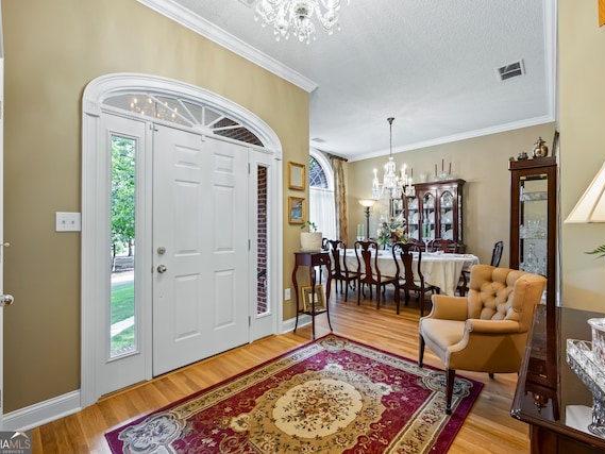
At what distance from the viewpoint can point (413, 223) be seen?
6026mm

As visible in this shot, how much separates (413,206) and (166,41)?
16.9 ft

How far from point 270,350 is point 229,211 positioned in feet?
4.69

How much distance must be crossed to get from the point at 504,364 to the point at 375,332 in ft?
5.02

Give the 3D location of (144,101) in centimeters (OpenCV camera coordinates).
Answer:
(-127, -101, 229)

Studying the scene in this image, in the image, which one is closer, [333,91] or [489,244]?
[333,91]

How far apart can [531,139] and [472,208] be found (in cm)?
144

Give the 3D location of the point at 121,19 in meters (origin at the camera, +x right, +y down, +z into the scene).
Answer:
(-1.34, -1.54, 2.13)

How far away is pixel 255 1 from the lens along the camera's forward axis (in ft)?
7.48

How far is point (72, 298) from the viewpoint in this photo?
6.20 feet

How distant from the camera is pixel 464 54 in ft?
9.80

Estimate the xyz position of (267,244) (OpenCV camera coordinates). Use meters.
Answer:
(-0.39, 0.19, 3.16)

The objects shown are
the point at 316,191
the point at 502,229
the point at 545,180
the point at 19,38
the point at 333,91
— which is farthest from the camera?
the point at 316,191

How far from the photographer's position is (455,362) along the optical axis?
1800 millimetres

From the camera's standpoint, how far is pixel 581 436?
2.02 feet

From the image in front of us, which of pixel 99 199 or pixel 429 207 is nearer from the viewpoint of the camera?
pixel 99 199

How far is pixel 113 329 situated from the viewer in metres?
2.11

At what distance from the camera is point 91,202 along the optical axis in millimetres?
1951

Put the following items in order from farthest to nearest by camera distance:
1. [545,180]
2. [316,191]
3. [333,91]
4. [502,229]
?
[316,191]
[502,229]
[333,91]
[545,180]

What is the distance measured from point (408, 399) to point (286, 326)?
1588 millimetres

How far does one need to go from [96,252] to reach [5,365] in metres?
0.76

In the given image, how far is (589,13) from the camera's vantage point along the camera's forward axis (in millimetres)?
1620

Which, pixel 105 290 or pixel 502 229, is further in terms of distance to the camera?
pixel 502 229
